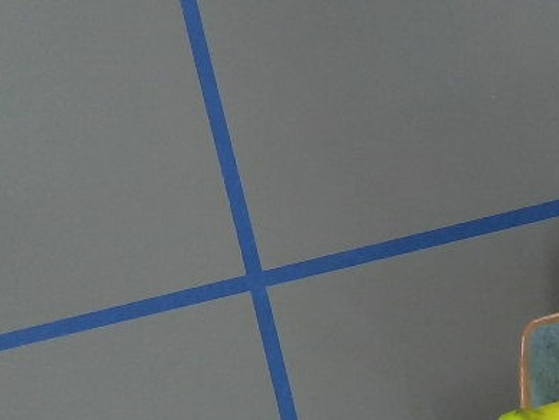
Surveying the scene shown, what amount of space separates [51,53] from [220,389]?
0.234 m

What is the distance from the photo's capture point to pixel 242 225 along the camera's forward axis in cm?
41.6

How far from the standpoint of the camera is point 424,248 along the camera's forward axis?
0.404m

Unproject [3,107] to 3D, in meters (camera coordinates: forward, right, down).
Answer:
(0.434, -0.172, -0.064)

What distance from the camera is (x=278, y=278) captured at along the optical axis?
41.2 centimetres

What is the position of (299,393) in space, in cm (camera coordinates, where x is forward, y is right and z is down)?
(40.7, 1.2, 11.3)

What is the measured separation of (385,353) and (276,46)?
0.201 meters

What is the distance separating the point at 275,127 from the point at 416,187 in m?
0.095

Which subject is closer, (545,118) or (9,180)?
(545,118)

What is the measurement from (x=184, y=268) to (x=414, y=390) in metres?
0.161

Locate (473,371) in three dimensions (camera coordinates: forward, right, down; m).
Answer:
(0.398, 0.119, 0.099)

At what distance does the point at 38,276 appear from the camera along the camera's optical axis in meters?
0.426

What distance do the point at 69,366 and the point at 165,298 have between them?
2.88 inches

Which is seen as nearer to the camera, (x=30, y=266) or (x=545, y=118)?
(x=545, y=118)

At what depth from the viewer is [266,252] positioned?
0.414 m

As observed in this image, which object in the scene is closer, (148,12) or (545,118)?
(545,118)

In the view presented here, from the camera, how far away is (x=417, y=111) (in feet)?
1.341

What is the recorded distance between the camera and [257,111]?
0.418 meters

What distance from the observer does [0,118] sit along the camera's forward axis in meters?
0.434

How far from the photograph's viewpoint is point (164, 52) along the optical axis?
1.397 feet
